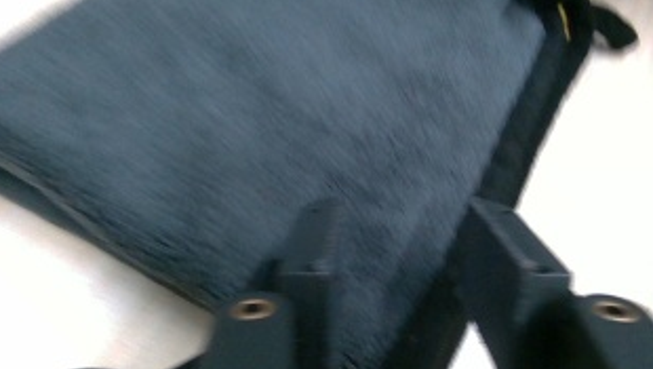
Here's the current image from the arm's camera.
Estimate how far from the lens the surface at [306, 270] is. 7.1 centimetres
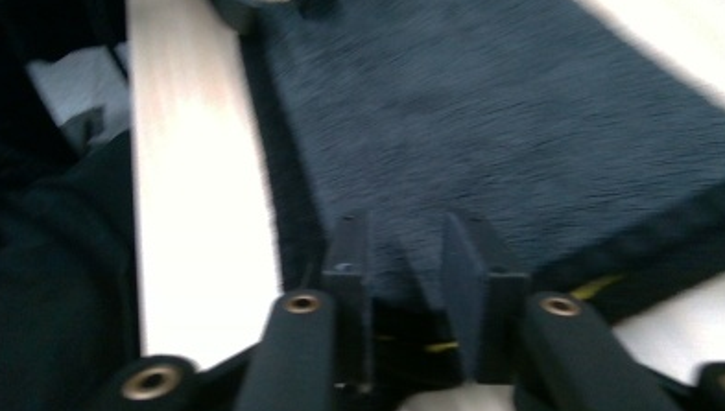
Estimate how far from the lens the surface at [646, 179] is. 13.4 centimetres
